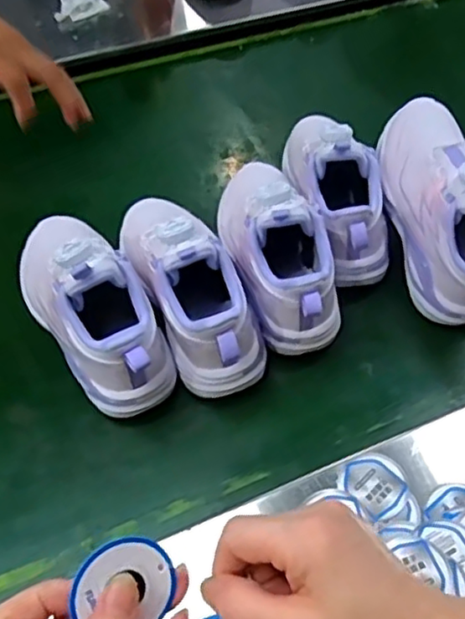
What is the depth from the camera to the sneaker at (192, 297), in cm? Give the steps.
Opposite edges: (147, 198), (239, 391)
True span across the view ≈ 17.6 cm
Span in the image = √((239 − 147)² + (391 − 198)²) = 214 px
Focal length ≈ 640 px
Depth = focal length × true span / span in the image = 640 × 17.6 / 214 = 52.6 cm
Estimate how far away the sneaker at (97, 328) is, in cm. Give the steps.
Opposite edges: (36, 224), (159, 404)
True span across the view ≈ 17.4 cm
Span in the image = √((159 − 36)² + (404 − 224)²) = 218 px
Depth = focal length × true span / span in the image = 640 × 17.4 / 218 = 51.1 cm
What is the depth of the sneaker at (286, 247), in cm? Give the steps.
Opposite edges: (243, 165), (325, 347)
True span across the view ≈ 17.2 cm
Span in the image = √((325 − 243)² + (347 − 165)²) = 200 px
Depth = focal length × true span / span in the image = 640 × 17.2 / 200 = 55.0 cm
